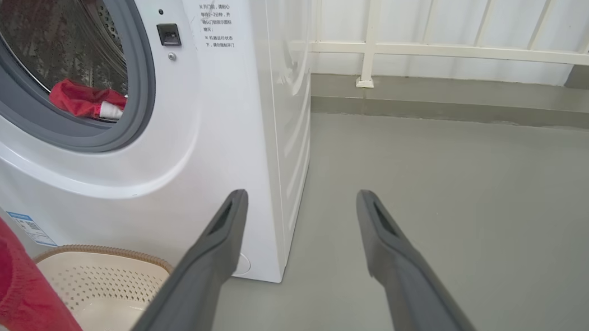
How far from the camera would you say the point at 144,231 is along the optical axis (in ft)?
1.52

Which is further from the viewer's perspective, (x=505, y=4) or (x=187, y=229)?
(x=505, y=4)

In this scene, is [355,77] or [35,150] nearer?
[35,150]

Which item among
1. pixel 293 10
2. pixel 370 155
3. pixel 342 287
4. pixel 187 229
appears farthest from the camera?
pixel 370 155

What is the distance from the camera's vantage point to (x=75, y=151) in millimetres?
399

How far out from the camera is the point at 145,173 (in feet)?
1.29

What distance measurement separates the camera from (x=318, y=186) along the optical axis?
0.71 m

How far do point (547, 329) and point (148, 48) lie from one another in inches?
27.32

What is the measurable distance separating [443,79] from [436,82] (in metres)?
0.05

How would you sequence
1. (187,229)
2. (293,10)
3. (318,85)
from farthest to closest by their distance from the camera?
1. (318,85)
2. (187,229)
3. (293,10)

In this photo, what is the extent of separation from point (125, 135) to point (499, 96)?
1.14 meters

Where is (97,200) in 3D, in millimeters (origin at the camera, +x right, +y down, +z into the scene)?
(-312, 56, 432)

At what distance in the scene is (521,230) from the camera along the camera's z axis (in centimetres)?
58.4

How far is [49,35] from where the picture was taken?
1.542 ft

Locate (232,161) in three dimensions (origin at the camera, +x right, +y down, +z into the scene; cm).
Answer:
(-7.4, -0.5, 33.0)

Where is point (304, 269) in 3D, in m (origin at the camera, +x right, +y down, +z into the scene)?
(0.018, 0.198, 0.539)

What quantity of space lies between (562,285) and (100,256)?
80.0 cm

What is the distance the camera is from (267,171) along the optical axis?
334 millimetres

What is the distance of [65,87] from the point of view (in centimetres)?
42.0

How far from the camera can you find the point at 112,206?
43.5 centimetres

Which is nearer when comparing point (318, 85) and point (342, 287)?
point (342, 287)

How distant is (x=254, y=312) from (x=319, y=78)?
863mm

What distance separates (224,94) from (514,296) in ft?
1.90
